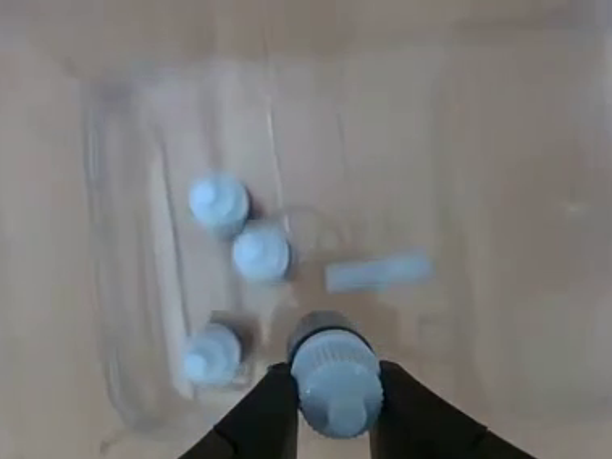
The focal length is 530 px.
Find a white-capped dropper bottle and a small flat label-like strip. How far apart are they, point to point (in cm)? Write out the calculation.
White-capped dropper bottle: at (331, 375), depth ~ 9.5 cm
Small flat label-like strip: at (378, 270), depth ~ 21.8 cm
Offset across the image ~ 3.9 cm
Depth offset = 21.8 - 9.5 = 12.3 cm
Total distance = sqrt(offset across the image**2 + depth offset**2) = sqrt(3.9**2 + 12.3**2) = 12.9 cm
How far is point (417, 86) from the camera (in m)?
0.220
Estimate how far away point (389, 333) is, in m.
0.217
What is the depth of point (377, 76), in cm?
22.1
